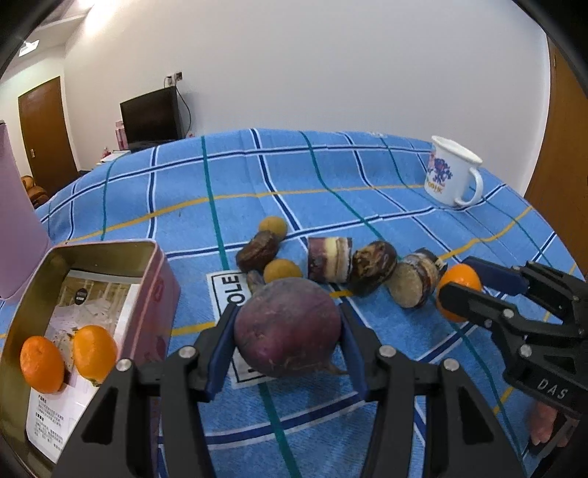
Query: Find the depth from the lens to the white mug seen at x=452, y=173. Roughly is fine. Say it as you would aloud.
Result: Twenty-six centimetres.
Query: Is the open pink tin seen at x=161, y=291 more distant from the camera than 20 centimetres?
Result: No.
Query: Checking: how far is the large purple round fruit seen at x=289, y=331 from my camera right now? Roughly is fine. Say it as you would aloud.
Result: Eight centimetres.
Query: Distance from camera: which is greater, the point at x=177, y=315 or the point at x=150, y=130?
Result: The point at x=150, y=130.
